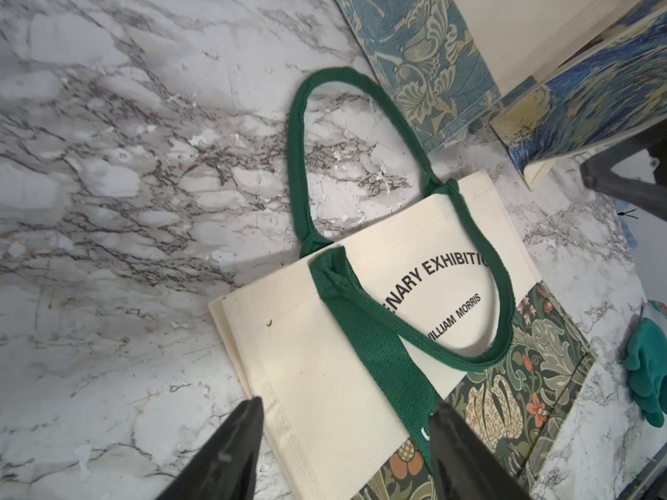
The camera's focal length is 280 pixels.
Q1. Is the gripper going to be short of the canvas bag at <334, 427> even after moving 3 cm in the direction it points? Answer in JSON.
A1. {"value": true}

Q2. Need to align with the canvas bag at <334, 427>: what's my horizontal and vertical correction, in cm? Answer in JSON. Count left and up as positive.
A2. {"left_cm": 0.6, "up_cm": -10.8}

